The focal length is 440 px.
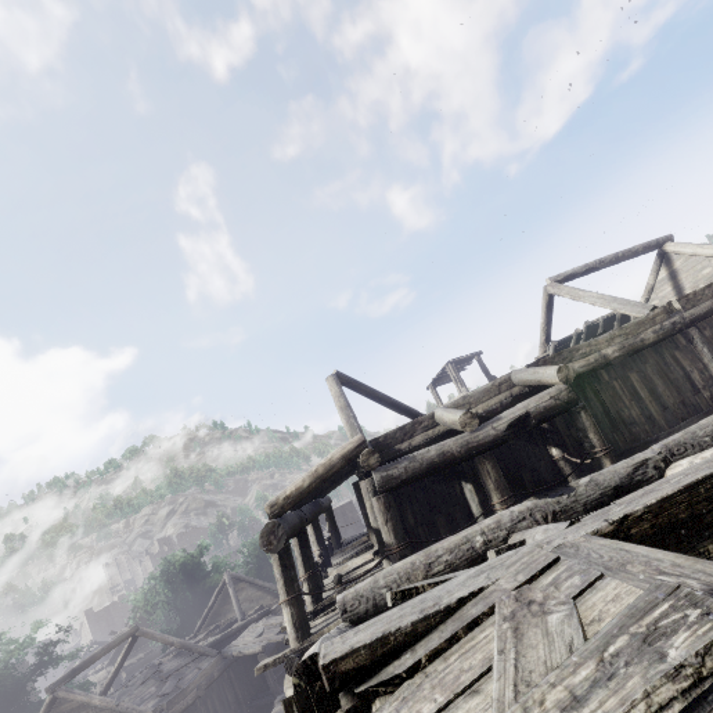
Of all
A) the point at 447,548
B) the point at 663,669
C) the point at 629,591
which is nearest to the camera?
the point at 663,669

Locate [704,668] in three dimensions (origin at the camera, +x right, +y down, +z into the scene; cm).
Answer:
(116, 104, 136)

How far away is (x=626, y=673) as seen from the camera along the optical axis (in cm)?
149

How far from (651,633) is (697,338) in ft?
41.7

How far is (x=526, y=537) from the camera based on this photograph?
4.26m

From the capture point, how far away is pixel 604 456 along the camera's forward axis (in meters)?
8.61

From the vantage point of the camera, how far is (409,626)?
9.73 ft

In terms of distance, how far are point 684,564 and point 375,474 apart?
699 centimetres

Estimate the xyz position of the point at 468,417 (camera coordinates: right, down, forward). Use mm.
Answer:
(2346, 1313, 9070)

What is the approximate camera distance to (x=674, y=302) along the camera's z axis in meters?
12.0

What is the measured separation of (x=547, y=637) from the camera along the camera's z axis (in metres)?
2.09

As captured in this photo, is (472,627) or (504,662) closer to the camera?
(504,662)

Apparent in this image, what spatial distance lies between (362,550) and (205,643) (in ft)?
60.9

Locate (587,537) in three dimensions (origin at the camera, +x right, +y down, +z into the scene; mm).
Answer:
(1658, 1312, 3031)

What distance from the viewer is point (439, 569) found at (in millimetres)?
4947

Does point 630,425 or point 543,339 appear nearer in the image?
point 630,425

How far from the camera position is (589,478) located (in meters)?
5.38

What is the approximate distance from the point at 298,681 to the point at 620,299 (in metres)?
14.1

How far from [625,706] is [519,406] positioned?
8168mm

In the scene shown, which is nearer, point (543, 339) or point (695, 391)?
point (695, 391)

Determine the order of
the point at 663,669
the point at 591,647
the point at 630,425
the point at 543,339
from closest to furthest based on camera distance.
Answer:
the point at 663,669 < the point at 591,647 < the point at 630,425 < the point at 543,339

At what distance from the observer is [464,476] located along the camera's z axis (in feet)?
35.1

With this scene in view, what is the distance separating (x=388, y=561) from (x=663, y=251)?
1593 cm
